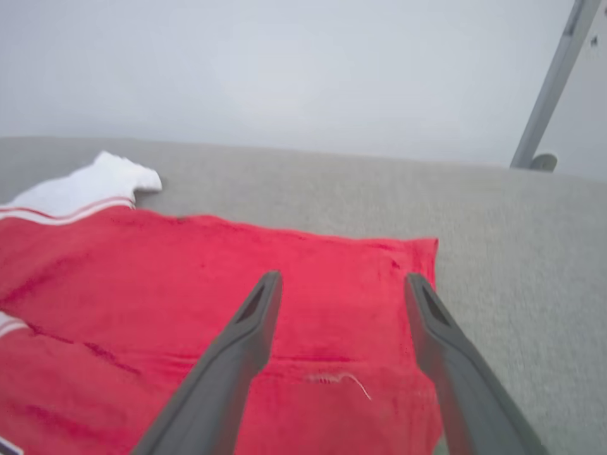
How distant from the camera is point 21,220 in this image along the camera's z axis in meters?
0.331

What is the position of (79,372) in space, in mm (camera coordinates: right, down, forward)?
(-144, 94, 211)

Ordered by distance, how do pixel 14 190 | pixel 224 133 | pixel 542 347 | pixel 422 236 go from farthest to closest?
pixel 224 133 → pixel 14 190 → pixel 422 236 → pixel 542 347

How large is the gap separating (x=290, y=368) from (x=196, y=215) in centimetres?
16.7

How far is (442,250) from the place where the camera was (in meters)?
0.248

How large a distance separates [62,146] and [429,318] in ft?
1.777

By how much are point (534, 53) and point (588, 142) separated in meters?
0.188

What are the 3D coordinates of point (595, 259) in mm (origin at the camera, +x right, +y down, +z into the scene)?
(243, 27, 230)

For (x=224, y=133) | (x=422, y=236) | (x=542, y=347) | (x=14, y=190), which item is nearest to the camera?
(x=542, y=347)

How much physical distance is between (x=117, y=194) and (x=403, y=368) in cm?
30.9

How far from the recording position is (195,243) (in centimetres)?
27.5

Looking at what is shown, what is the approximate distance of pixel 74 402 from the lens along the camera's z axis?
19.7cm

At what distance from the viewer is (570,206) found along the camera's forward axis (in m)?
0.276

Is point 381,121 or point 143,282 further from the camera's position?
point 381,121

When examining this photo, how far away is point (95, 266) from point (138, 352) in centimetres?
9.6

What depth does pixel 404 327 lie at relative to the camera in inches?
8.00

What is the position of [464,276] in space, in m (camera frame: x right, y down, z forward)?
(0.124, 0.038, 0.229)

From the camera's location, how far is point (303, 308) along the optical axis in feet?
0.737

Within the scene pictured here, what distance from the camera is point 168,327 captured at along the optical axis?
0.746ft

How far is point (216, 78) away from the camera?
1.726 feet

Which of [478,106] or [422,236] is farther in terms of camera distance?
[478,106]

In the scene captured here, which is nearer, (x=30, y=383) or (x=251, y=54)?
(x=30, y=383)

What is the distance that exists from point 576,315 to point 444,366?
208 mm
